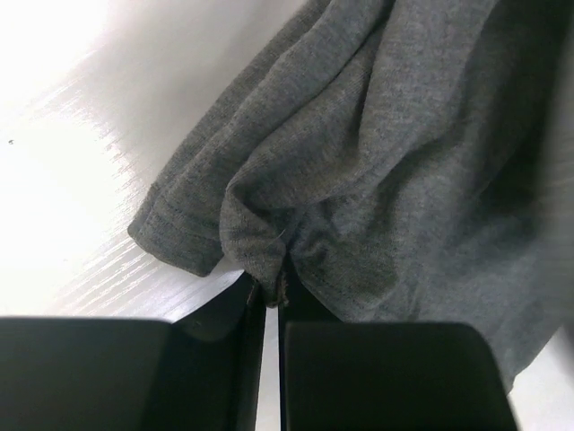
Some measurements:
[INFO] depth to pixel (142, 152): 12.0cm
[INFO] depth to pixel (246, 93): 12.4cm
[INFO] depth to pixel (126, 89): 11.2cm
